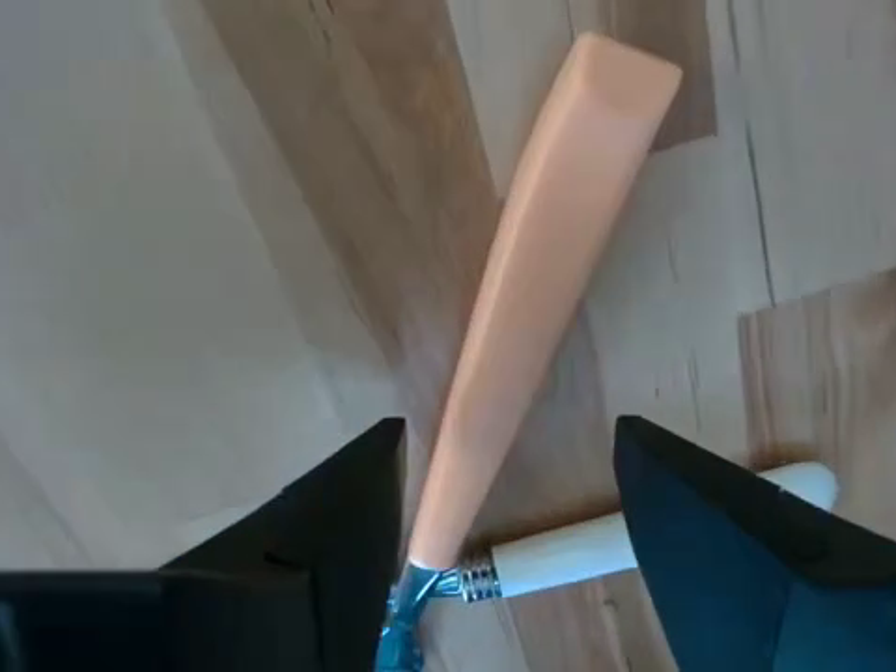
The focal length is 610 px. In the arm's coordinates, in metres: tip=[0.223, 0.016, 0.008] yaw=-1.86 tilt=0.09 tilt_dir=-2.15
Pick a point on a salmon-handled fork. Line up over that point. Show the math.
Salmon-handled fork: at (532, 301)
Spot straight below the gripper: (504, 407)
Offset right in the image ≈ 0.005 m
Offset up in the image ≈ 0.022 m
Image right, in the arm's axes = (cos(yaw), sin(yaw)) = (cos(-1.86), sin(-1.86)) = (-0.285, -0.958)
Image up, in the arm's axes = (-sin(yaw), cos(yaw)) = (0.958, -0.285)
Move = offset right × image right + offset up × image up = 0.005 × (-0.285, -0.958) + 0.022 × (0.958, -0.285) = (0.020, -0.011) m
New position = tip + move = (0.223, 0.016) + (0.020, -0.011) = (0.243, 0.005) m
Distance to move = √(0.020² + (-0.011)²) = 0.023 m
Lined up before the move (within 0.02 m)? 0.023 ≥ 0.02, so no
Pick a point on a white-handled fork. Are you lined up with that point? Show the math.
White-handled fork: at (607, 546)
Spot straight below the gripper: (504, 407)
Offset right in the image ≈ 0.027 m
Offset up in the image ≈ -0.043 m
Image right, in the arm's axes = (cos(yaw), sin(yaw)) = (cos(-1.86), sin(-1.86)) = (-0.285, -0.958)
Image up, in the arm's axes = (-sin(yaw), cos(yaw)) = (0.958, -0.285)
Move = offset right × image right + offset up × image up = 0.027 × (-0.285, -0.958) + (-0.043) × (0.958, -0.285) = (-0.049, -0.014) m
New position = tip + move = (0.223, 0.016) + (-0.049, -0.014) = (0.174, 0.002) m
Distance to move = √((-0.049)² + (-0.014)²) = 0.051 m
Lined up (within 0.02 m)? 0.051 ≥ 0.02, so no
